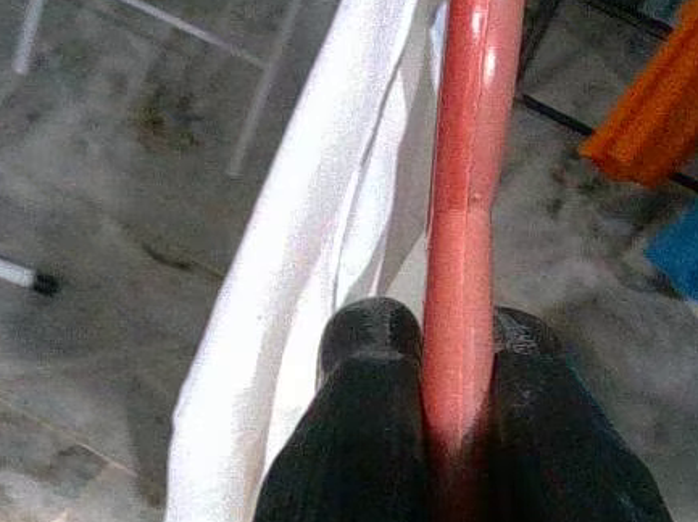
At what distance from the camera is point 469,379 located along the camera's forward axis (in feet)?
0.23

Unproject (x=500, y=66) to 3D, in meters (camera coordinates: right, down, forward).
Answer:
(0.018, -0.023, 0.077)

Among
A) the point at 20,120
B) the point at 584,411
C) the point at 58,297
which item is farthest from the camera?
the point at 20,120

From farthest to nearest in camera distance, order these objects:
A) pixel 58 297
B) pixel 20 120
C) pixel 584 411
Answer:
pixel 20 120 > pixel 58 297 > pixel 584 411

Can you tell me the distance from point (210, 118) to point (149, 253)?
13.87 inches

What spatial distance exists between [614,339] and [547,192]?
361 millimetres

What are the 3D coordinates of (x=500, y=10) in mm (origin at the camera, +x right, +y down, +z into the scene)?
(18, -30, 77)

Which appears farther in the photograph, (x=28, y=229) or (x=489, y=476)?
(x=28, y=229)

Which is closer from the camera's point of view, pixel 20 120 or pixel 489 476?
pixel 489 476

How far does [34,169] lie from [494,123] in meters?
1.09

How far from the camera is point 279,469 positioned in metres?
0.06

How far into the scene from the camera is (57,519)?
73.0cm

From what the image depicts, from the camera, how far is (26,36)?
45.61 inches

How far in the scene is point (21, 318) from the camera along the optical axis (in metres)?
0.88

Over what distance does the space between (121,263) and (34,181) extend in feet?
0.67

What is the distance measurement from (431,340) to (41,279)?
3.032 ft

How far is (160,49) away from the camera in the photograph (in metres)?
1.33

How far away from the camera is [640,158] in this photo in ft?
3.49

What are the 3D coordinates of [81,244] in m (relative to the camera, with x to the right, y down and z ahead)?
(-0.388, -0.023, 0.965)

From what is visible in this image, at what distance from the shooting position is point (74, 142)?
1.10 m

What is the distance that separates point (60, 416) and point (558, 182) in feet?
3.42

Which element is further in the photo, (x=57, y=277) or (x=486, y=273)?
(x=57, y=277)

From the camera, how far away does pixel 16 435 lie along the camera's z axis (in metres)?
0.78
